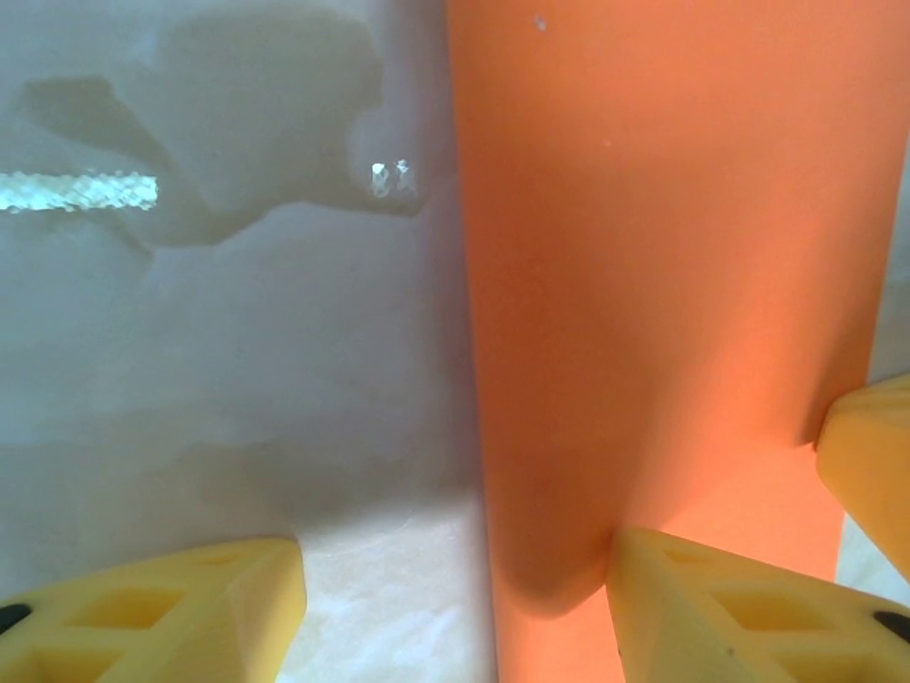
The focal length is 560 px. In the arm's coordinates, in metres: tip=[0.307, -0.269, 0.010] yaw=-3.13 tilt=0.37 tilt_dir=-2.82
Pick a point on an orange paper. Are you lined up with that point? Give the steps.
Orange paper: at (653, 286)
Going straight down, the gripper lands at: (444, 539)
Offset right in the image ≈ 0.034 m
Offset up in the image ≈ 0.043 m
Image right, in the arm's axes = (cos(yaw), sin(yaw)) = (cos(-3.13), sin(-3.13)) = (-1.000, -0.012)
Image up, in the arm's axes = (-sin(yaw), cos(yaw)) = (0.012, -1.000)
Move = offset right · image right + offset up · image up = 0.034 · (-1.000, -0.012) + 0.043 · (0.012, -1.000) = (-0.033, -0.043) m
Target = tip + move = (0.307, -0.269) + (-0.033, -0.043) = (0.274, -0.312) m
Distance to move = √((-0.033)² + (-0.043)²) = 0.054 m
Lined up (within 0.02 m)? 0.054 ≥ 0.02, so no
